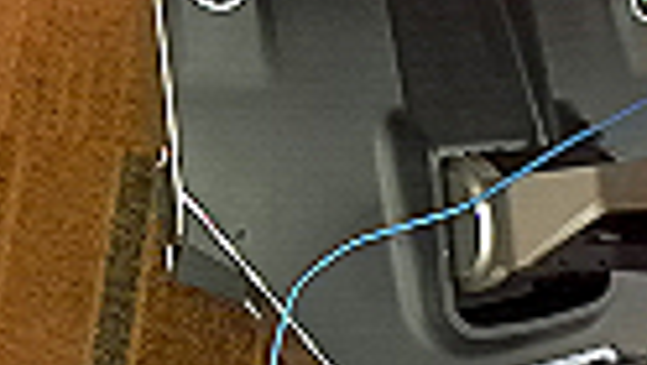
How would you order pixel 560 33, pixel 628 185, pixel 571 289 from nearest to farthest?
1. pixel 628 185
2. pixel 571 289
3. pixel 560 33

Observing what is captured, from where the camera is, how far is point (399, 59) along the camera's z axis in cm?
51.8

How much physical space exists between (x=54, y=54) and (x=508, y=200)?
628 mm

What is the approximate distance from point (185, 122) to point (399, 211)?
0.206 m

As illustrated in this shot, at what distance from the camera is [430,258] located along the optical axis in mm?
422

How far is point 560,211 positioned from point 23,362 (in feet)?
2.265

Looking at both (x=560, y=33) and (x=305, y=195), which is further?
(x=560, y=33)

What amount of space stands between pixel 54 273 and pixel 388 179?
49.6 cm

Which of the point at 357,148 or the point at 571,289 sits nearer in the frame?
the point at 357,148

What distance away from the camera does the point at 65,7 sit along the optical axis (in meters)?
0.682

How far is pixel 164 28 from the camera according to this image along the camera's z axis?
42.8 cm

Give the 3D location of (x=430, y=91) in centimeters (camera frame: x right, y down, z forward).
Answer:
(11.7, -10.0, 51.8)

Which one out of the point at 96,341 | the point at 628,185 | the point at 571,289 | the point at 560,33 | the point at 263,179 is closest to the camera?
the point at 628,185

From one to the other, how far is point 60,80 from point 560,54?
25.60 inches

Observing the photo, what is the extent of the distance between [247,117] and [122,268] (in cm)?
37.4

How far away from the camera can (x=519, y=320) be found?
440mm

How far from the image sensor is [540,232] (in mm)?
339

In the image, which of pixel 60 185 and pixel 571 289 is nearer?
pixel 571 289

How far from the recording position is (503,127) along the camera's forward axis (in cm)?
53.5

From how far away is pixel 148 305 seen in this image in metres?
0.685

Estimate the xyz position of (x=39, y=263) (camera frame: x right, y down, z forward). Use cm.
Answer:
(-38.3, 11.0, 65.8)

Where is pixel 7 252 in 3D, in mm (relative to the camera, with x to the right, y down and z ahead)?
(-419, 95, 651)

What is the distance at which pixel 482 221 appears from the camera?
14.87 inches
